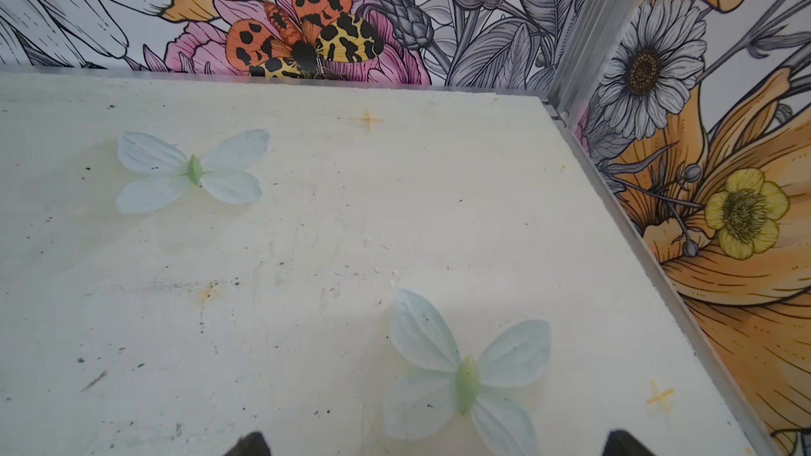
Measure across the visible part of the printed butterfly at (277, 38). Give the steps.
Physical size: about 13.0 cm
Edge pixels: (226, 55), (352, 15)
Size in the image = sqrt((352 - 226)^2 + (55 - 15)^2) = 132 px
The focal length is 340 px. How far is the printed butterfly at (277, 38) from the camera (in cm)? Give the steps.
Depth = focal length * physical size / size in the image = 340 * 13.0 / 132 = 33.5 cm
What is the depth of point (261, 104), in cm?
30.5
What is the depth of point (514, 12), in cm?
36.3
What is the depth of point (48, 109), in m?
0.262
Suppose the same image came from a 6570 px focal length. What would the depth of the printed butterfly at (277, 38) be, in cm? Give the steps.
Depth = focal length * physical size / size in the image = 6570 * 13.0 / 132 = 647.0 cm
